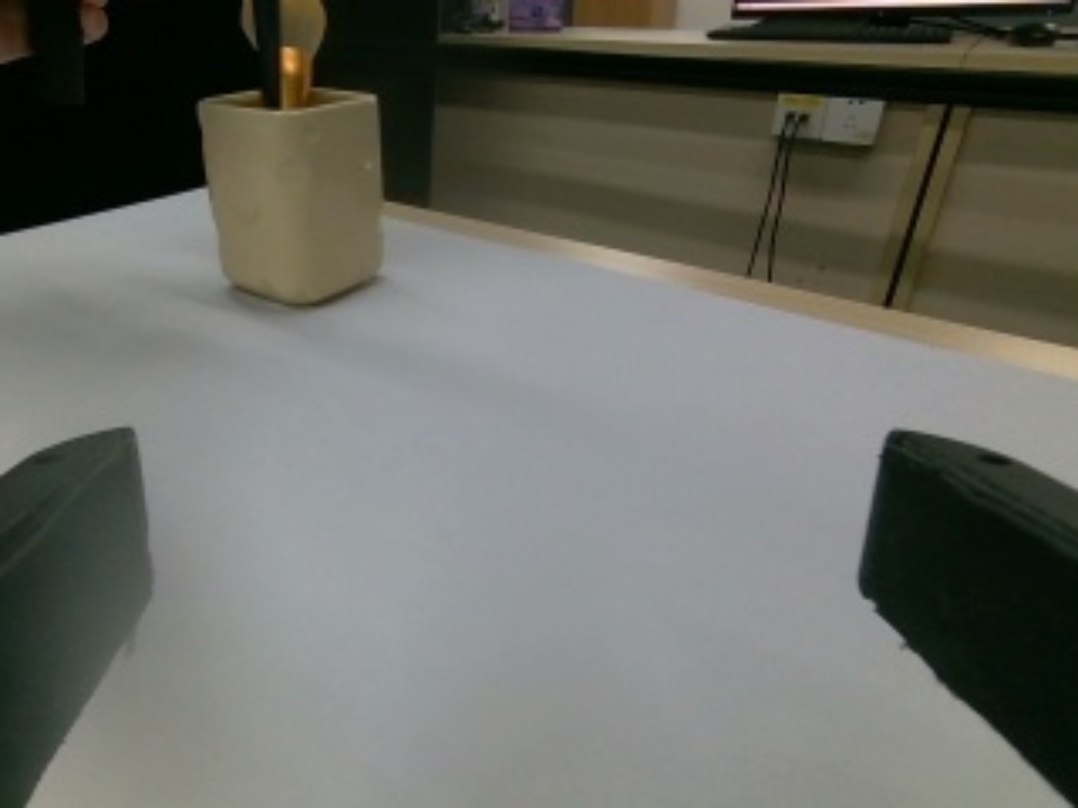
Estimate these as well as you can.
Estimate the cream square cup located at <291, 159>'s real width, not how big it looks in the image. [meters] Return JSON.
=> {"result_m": 0.096}
